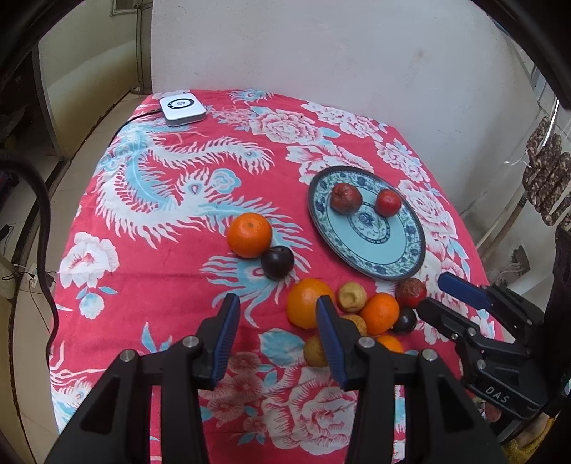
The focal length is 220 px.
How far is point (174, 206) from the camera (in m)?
0.18
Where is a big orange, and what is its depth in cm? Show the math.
Location: (248, 236)
Endpoints: (249, 212), (249, 258)
Span in the image = 258 - 212 = 46 px
Actual span ≈ 3.4 cm
Depth = focal length · actual span / span in the image = 220 · 3.4 / 46 = 16.3 cm
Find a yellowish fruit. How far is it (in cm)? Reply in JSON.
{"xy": [314, 353], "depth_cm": 12.8}
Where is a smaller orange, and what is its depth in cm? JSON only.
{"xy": [391, 342], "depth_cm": 13.3}
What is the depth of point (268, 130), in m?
0.28
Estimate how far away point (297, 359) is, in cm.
13.9
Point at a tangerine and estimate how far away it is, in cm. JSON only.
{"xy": [379, 313], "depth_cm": 14.0}
